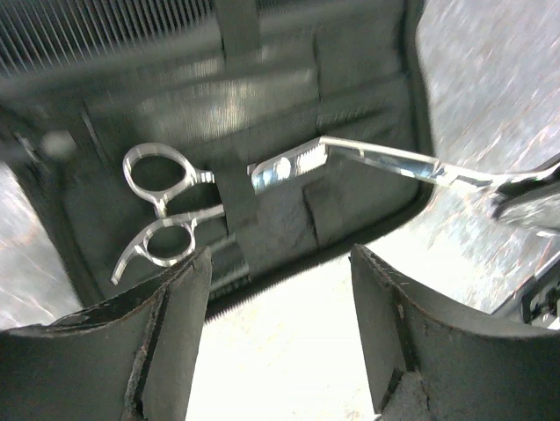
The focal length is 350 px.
viewer distance to the spot at x=320, y=13 (centimeters)	16.8
larger camera distance the spot at x=215, y=277 or the spot at x=20, y=18	spot at x=215, y=277
the spot at x=465, y=138 depth value (centimeters)	26.1
the spot at x=372, y=116 depth (centimeters)	20.7
depth to the spot at x=255, y=168 (centimeters)	19.0
depth reading for the spot at x=124, y=275 (centimeters)	17.5
